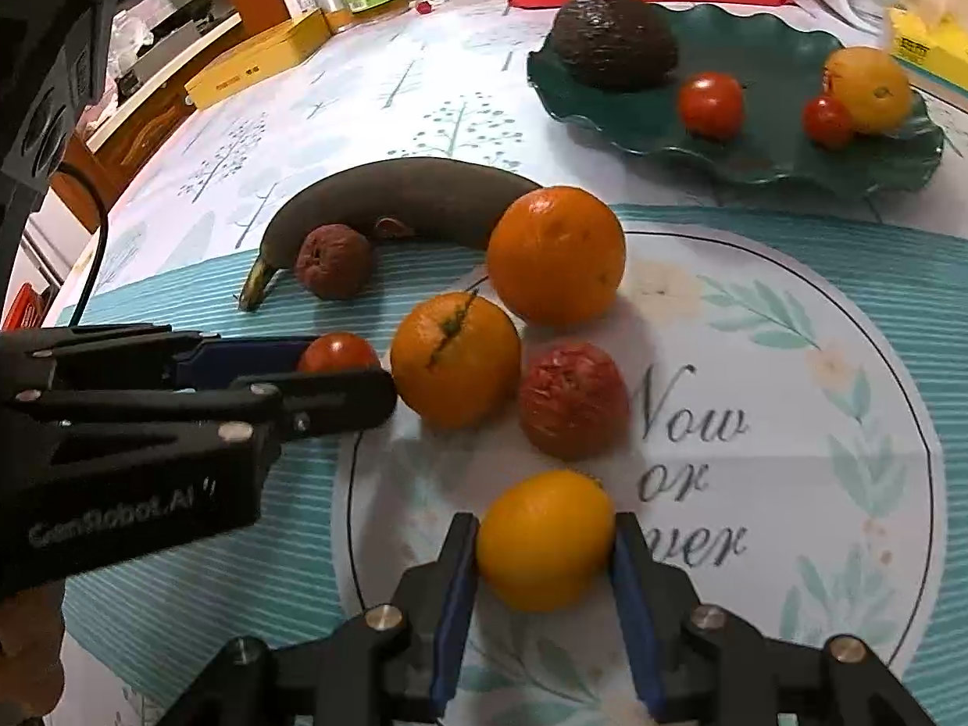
### If the small red tomato at (x=712, y=105) stays put and the small orange citrus fruit at (x=556, y=246) is nudged sideways toward it, is the small orange citrus fruit at (x=556, y=246) nudged left or right?
Right.

### If we cropped this photo down to only its left half, would the part of the dark green plate at (x=777, y=63) still be in it?
No.

### First claim: the small red tomato at (x=712, y=105) is nearer the camera than the shrivelled red fruit at (x=573, y=395). Second claim: the shrivelled red fruit at (x=573, y=395) is nearer the camera than the small red tomato at (x=712, y=105). Which is false, the second claim or the first claim?
The first claim.

